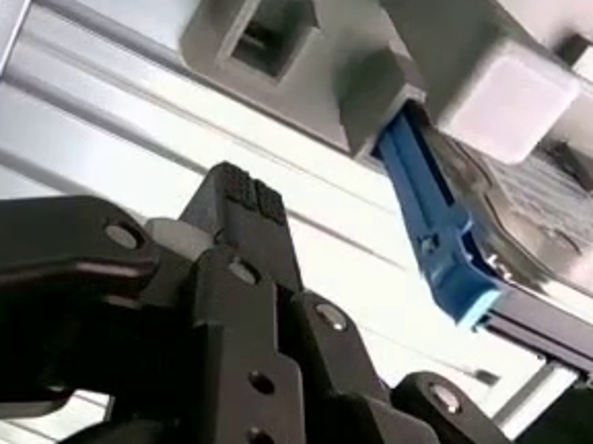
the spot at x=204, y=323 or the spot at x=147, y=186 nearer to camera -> Looks like the spot at x=204, y=323.
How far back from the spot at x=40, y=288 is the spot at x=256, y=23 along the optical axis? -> I'd say 0.232 m.
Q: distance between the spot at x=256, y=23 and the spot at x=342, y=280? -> Somewhere around 0.149 m.
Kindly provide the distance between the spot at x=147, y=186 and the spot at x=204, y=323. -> Around 0.294 m.
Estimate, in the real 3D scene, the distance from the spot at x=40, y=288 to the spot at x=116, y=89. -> roughly 0.280 m
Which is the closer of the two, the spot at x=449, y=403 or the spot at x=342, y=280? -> The spot at x=449, y=403, by the look of it.
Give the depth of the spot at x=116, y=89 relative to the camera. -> Roughly 0.363 m.
